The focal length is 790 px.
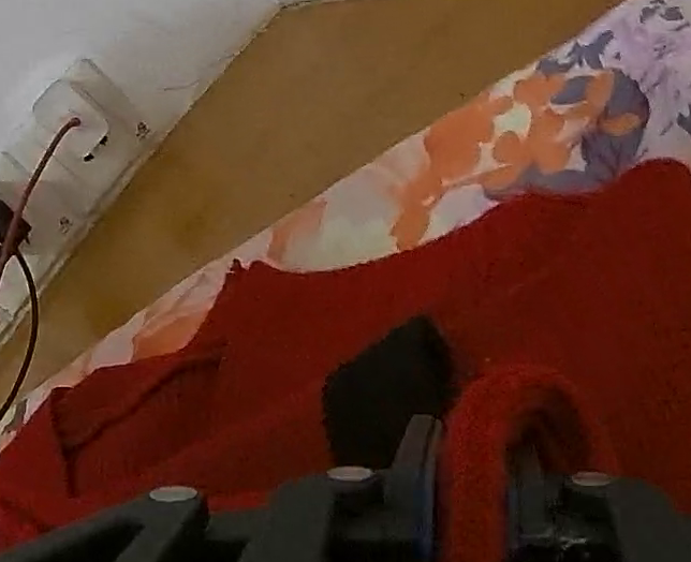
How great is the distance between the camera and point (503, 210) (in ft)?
0.88

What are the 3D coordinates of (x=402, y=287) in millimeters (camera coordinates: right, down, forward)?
(20, 2, 280)

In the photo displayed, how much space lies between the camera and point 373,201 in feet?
1.13

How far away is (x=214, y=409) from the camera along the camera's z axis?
30.7cm

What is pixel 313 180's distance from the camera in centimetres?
42.0

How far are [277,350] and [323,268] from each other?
2.08 inches

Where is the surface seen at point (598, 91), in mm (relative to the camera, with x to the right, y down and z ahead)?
(92, -70, 281)

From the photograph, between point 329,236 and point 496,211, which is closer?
point 496,211

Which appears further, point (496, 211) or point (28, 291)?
point (28, 291)

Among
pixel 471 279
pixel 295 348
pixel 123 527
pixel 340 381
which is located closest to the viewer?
pixel 123 527

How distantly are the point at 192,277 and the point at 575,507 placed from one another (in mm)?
323

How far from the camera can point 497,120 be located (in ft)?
1.04

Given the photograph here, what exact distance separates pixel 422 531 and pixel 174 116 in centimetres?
57.7

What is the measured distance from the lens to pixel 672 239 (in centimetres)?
19.2

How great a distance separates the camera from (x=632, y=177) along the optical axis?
21.3 centimetres

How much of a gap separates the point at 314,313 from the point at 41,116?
32.2cm

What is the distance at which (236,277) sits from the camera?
34.1 centimetres

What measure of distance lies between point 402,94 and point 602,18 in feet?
0.45

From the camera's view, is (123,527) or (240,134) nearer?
(123,527)

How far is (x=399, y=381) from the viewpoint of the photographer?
208mm

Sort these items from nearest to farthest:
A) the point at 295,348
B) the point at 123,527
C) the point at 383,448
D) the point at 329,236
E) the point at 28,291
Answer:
the point at 123,527 → the point at 383,448 → the point at 295,348 → the point at 329,236 → the point at 28,291

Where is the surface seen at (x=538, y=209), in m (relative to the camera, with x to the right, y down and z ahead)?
(0.062, -0.023, 0.255)

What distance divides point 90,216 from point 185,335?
0.28 m
